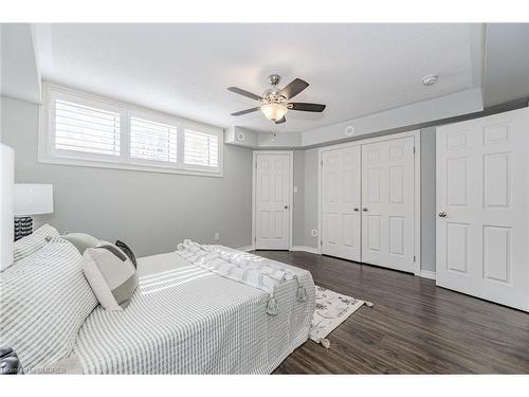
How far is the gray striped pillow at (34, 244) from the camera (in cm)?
119.8
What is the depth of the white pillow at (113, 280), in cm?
114.5
